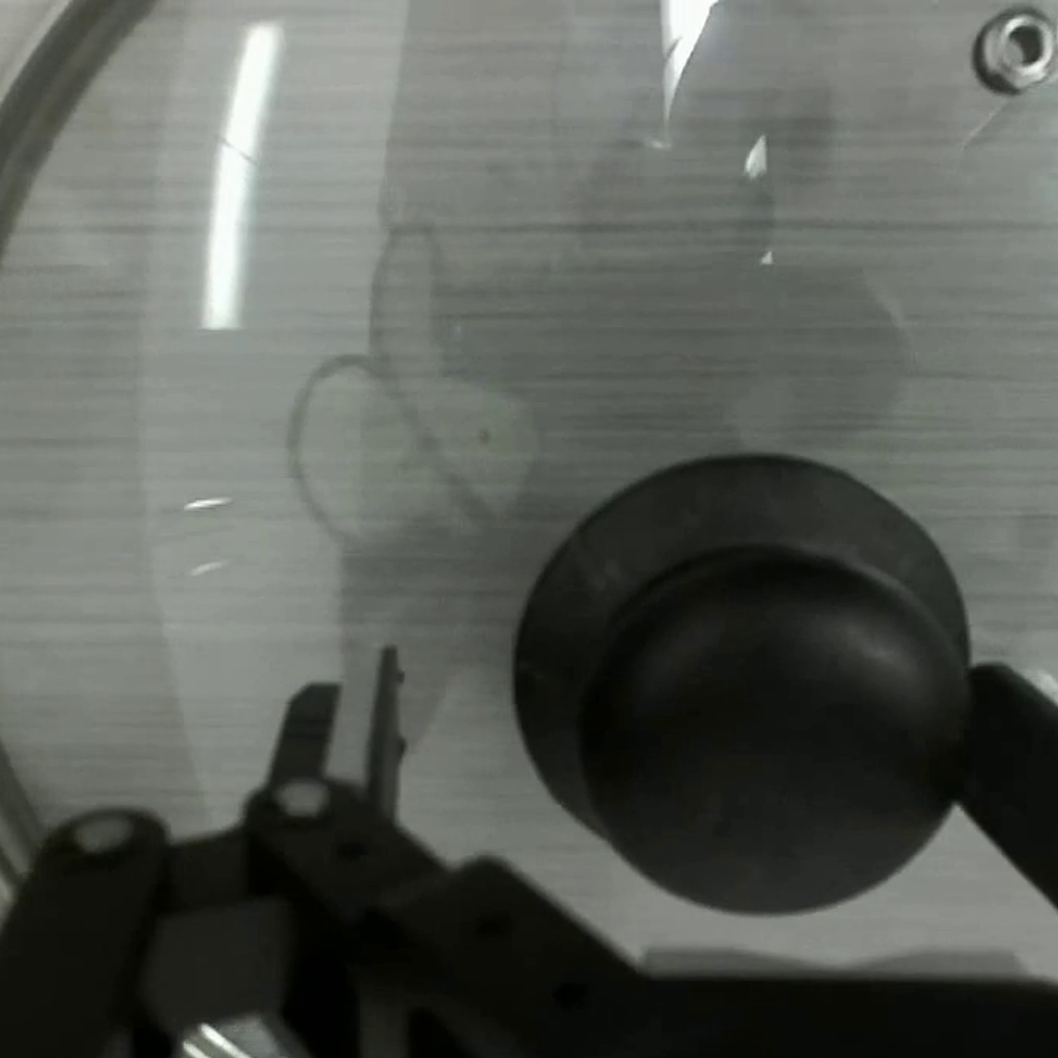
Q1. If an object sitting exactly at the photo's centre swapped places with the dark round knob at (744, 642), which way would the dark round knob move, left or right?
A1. left

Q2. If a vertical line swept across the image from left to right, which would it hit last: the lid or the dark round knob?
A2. the dark round knob

